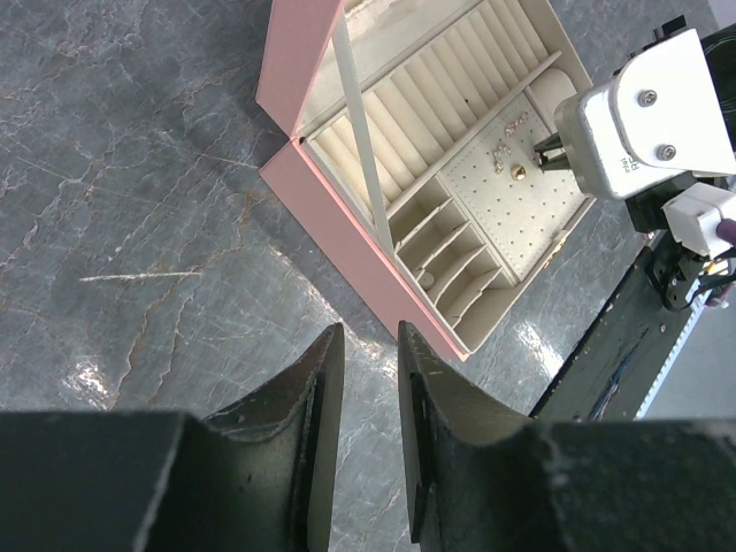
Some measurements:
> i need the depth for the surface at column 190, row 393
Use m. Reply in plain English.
The camera is separated from the surface at column 190, row 393 by 0.287 meters.
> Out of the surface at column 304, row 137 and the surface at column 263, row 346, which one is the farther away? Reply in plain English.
When the surface at column 304, row 137 and the surface at column 263, row 346 are compared by camera distance, the farther is the surface at column 263, row 346.
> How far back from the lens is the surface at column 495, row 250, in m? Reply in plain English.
In camera coordinates, the surface at column 495, row 250 has a depth of 0.304 meters.
